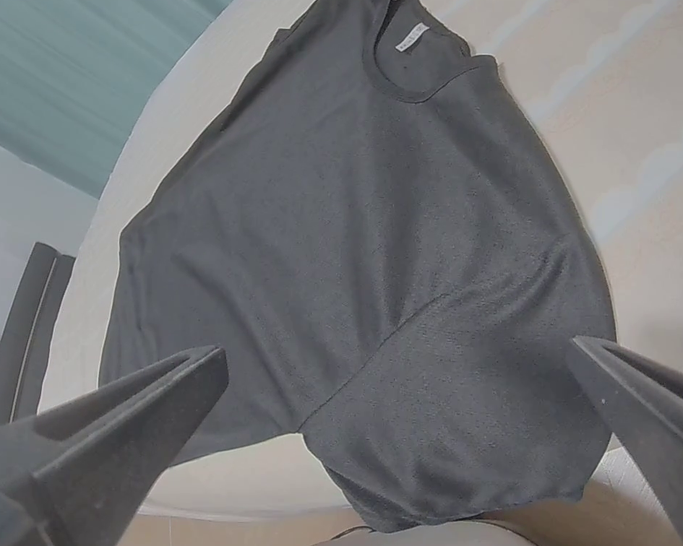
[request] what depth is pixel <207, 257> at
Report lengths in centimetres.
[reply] 38.7
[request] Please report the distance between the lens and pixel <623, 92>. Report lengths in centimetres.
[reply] 14.0
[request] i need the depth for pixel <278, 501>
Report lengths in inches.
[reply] 10.3
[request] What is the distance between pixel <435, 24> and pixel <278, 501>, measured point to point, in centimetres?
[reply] 38.8
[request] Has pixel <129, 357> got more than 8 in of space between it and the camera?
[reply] Yep
